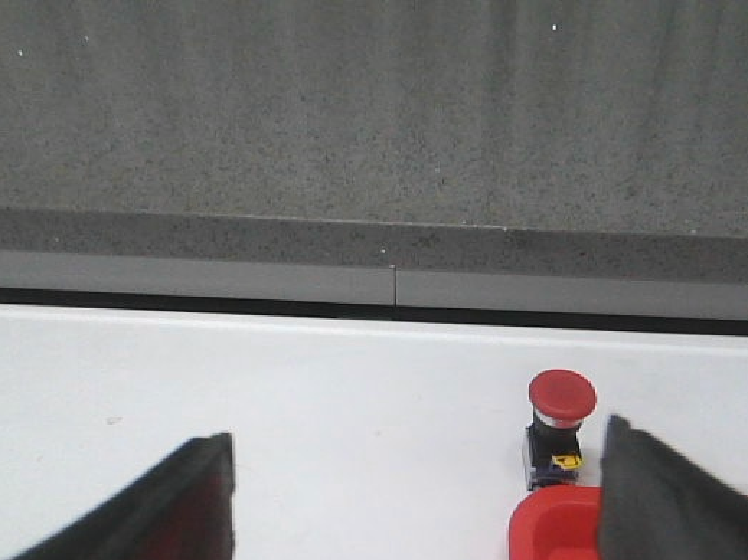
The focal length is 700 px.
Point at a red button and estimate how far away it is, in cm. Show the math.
Position in the image: (561, 395)
Edges: (540, 374), (584, 418)
Size in the image = sqrt((584 - 540)**2 + (418 - 374)**2) = 62 px
True size ~ 3.7 cm
Distance from the camera = focal length * true size / size in the image = 700 * 3.7 / 62 = 41.8 cm
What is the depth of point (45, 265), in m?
0.565
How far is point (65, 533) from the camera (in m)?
0.080
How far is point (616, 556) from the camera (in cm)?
10.8
